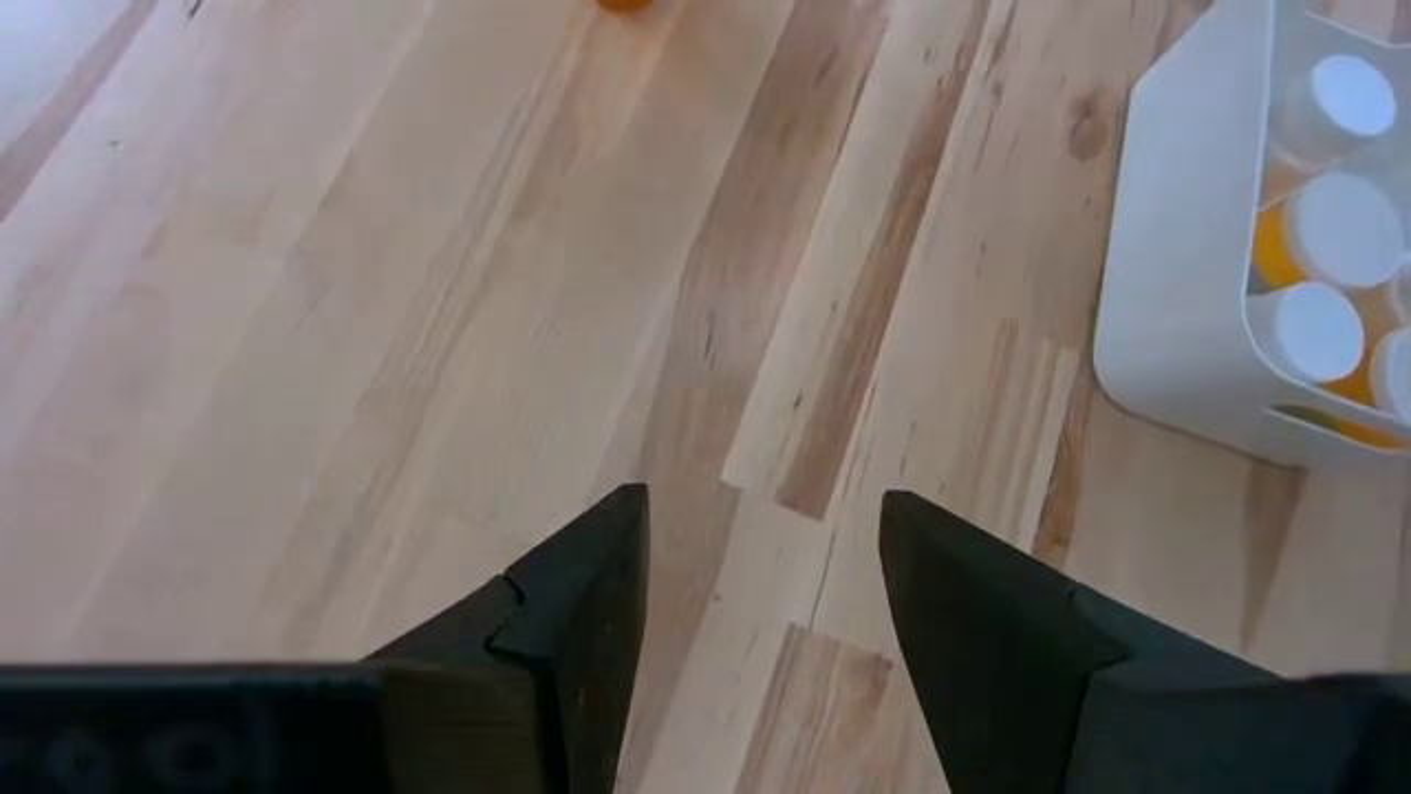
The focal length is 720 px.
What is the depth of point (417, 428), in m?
0.259
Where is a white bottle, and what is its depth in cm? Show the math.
Pixel: (1334, 111)
Opposite edges: (1290, 87), (1337, 162)
Span in pixels = sqrt((1337 - 1290)^2 + (162 - 87)^2) = 89 px
Physical span: about 3.4 cm
Depth = focal length * physical span / span in pixels = 720 * 3.4 / 89 = 27.5 cm
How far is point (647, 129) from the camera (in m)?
0.299
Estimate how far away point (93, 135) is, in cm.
25.8
